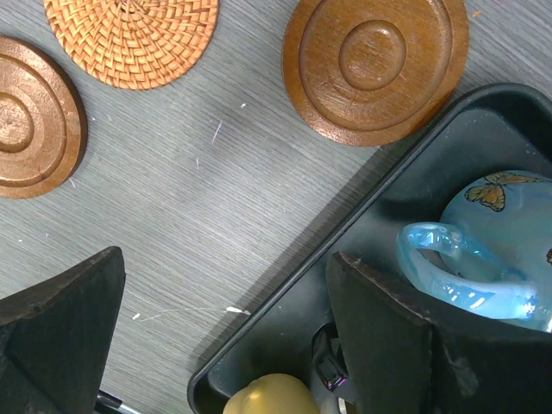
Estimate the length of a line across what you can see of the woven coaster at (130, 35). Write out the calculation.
Actual span: about 9.3 cm
Edges: (61, 45), (207, 45)
Apparent span = 207 - 61 = 146 px
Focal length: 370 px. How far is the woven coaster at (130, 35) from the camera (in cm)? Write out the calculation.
Depth = focal length * actual span / apparent span = 370 * 9.3 / 146 = 23.6 cm
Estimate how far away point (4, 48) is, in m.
0.233
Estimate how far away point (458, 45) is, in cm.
21.8
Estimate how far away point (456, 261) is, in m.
0.240
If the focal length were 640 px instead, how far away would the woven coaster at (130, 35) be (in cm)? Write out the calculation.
Depth = focal length * actual span / apparent span = 640 * 9.3 / 146 = 40.8 cm
